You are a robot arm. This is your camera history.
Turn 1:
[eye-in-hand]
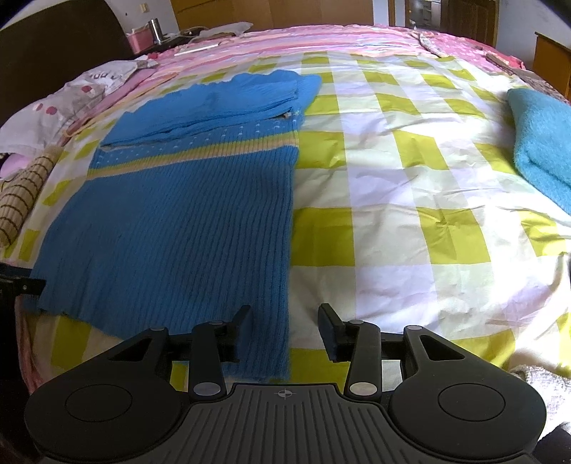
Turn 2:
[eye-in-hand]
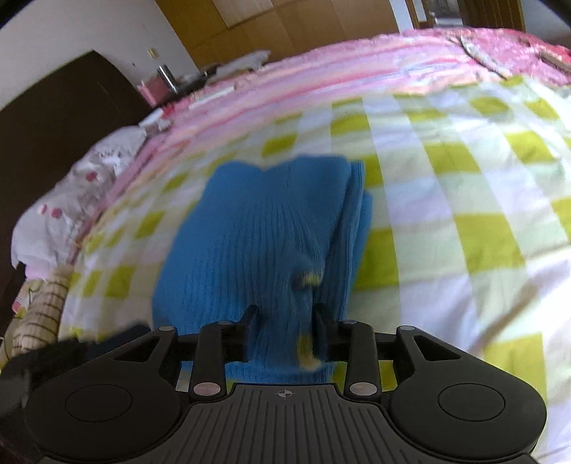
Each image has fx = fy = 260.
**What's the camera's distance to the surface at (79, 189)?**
58.2 centimeters.

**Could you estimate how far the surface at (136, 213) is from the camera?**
Roughly 47.3 centimeters.

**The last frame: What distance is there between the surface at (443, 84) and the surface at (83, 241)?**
About 87.0 centimeters, straight-line.

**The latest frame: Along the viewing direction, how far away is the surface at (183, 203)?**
Roughly 41.3 centimeters from the viewpoint.

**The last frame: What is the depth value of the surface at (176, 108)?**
Roughly 112.4 centimeters from the viewpoint.

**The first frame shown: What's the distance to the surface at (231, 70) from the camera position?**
Approximately 52.0 centimeters.

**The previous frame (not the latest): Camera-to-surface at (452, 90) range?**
I'd say 33.6 centimeters.

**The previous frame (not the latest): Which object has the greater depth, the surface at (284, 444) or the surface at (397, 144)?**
The surface at (397, 144) is farther.

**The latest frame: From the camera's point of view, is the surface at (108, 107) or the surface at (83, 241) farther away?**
Looks like the surface at (108, 107).

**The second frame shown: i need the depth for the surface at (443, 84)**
Roughly 36.4 centimeters from the viewpoint.

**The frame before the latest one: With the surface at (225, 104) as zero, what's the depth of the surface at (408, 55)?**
The surface at (408, 55) is 16.9 centimeters farther back.

